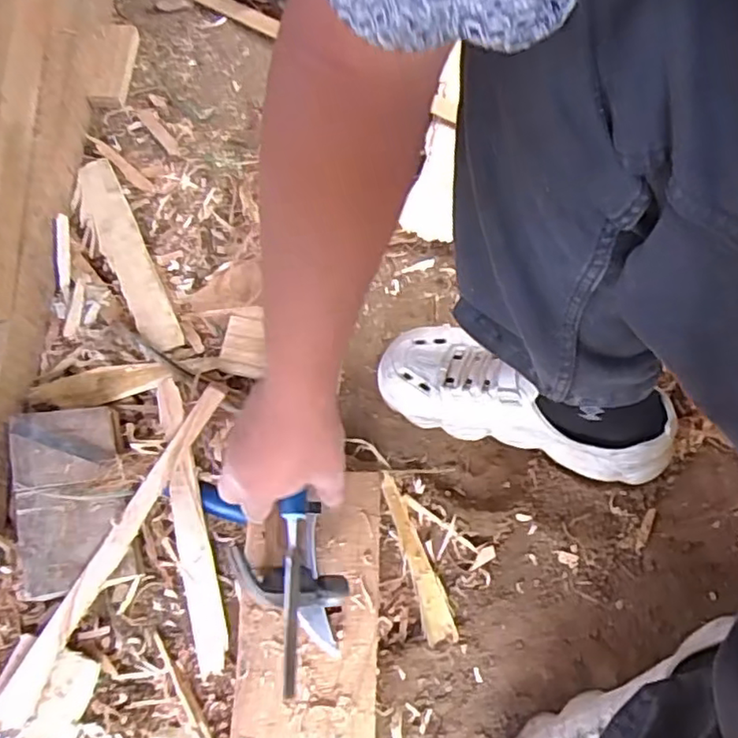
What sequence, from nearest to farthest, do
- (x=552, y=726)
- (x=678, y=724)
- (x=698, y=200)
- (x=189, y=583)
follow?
(x=698, y=200) → (x=678, y=724) → (x=552, y=726) → (x=189, y=583)

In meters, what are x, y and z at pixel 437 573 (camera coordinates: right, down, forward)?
(0.066, 0.196, 0.597)

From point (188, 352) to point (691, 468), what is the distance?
530 mm

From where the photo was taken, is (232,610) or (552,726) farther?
(232,610)

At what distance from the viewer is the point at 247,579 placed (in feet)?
1.502

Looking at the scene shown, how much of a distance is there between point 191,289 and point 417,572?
0.397 meters

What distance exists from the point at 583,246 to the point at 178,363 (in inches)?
17.90

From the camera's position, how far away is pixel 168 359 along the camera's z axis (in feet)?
2.168

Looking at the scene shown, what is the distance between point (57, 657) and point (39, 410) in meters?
0.234

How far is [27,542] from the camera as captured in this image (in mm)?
565

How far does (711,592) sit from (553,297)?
14.15 inches

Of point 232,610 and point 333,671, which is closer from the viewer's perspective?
point 333,671

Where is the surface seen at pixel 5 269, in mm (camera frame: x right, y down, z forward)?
(-361, -99, 619)

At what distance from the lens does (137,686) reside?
568 mm

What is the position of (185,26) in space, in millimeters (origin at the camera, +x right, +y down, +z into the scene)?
(-251, -468, 854)

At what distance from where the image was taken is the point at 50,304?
699 mm

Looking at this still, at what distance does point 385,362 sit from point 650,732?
1.190 ft

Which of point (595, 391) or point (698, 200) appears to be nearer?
point (698, 200)

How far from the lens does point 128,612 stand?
0.588 metres

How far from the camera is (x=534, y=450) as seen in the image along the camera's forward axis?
631 millimetres

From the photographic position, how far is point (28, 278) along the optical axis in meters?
0.664

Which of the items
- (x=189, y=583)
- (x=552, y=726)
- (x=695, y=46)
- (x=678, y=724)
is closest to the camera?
(x=695, y=46)

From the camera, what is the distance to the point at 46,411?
2.022ft
